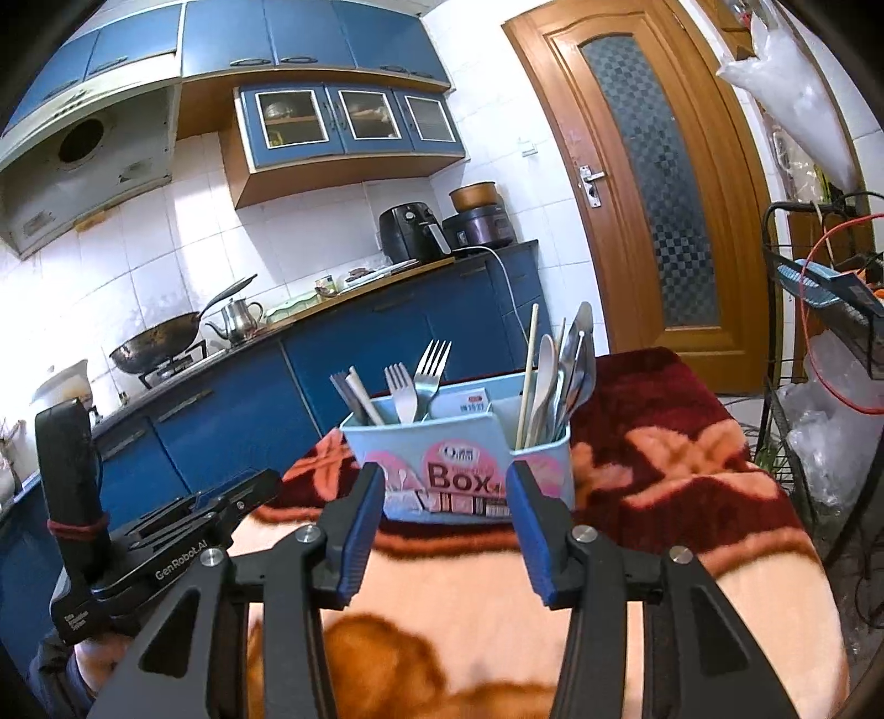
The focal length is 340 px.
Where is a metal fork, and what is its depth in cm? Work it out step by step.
Position in the image: (428, 375)
Opposite edges: (418, 408), (438, 340)
Span in the image = sqrt((438 - 418)^2 + (408 - 340)^2) = 71 px
Actual span: about 6.9 cm
Distance = focal length * actual span / span in the image = 340 * 6.9 / 71 = 33.0 cm
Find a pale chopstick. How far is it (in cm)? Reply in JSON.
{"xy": [532, 343], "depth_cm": 27.0}
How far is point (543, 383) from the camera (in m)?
0.260
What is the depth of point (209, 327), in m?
0.989
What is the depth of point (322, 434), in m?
0.847
